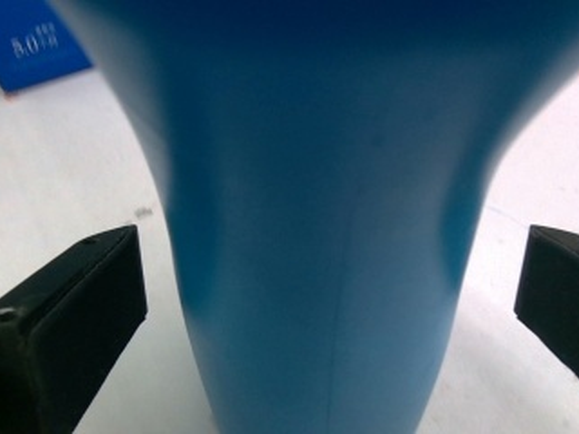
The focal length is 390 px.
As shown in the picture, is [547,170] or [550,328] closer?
[550,328]

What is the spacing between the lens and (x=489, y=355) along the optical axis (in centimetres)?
14.9

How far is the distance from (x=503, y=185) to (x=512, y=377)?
0.112 metres

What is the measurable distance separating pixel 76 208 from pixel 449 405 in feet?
0.658

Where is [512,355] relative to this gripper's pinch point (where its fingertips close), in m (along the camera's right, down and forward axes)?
(0.075, 0.047, 0.036)

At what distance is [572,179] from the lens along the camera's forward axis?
0.713ft

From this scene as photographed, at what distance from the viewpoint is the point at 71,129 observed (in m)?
0.269

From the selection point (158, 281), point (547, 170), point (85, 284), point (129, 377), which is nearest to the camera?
point (85, 284)

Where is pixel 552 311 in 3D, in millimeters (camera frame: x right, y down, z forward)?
(56, 20, 82)

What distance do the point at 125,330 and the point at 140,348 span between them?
8.1 centimetres

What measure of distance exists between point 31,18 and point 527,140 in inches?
13.95

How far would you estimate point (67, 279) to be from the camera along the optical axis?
6.8 centimetres

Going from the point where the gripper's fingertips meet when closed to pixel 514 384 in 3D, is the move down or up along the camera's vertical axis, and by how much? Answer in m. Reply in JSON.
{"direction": "down", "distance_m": 0.054}

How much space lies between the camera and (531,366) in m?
0.145

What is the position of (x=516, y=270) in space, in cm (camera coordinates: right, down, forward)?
(10.3, 2.4, 17.6)

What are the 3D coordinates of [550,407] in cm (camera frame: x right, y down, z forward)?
(9.1, 6.7, 13.5)

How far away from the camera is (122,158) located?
9.62 inches

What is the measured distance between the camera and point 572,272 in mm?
77

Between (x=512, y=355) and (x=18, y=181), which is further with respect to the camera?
(x=18, y=181)

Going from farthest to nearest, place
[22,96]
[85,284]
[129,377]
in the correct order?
1. [22,96]
2. [129,377]
3. [85,284]

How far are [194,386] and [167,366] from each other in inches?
0.55

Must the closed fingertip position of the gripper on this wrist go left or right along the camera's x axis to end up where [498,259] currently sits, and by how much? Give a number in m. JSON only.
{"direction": "right", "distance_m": 0.087}

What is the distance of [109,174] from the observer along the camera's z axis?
0.233 metres

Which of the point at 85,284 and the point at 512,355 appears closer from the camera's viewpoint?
the point at 85,284

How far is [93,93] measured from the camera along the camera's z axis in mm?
306

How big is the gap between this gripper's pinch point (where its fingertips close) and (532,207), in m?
0.149
